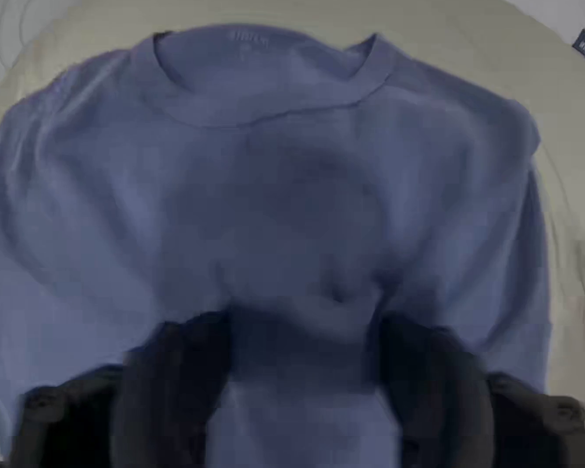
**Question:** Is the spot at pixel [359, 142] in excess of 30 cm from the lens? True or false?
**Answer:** False.

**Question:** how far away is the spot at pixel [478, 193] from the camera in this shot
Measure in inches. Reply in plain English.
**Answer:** The spot at pixel [478, 193] lies at roughly 6.9 in from the camera.

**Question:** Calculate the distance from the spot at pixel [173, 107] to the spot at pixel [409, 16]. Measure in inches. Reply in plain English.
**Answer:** Taking depth into account, the spot at pixel [173, 107] and the spot at pixel [409, 16] are 10.6 in apart.

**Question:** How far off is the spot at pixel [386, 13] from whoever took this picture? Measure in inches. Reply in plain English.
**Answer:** The range from the camera to the spot at pixel [386, 13] is 7.3 in.

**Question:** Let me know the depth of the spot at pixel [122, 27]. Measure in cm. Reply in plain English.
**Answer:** Along the camera's viewing axis, the spot at pixel [122, 27] is 18.8 cm out.

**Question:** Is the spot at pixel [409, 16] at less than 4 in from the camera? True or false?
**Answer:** False.

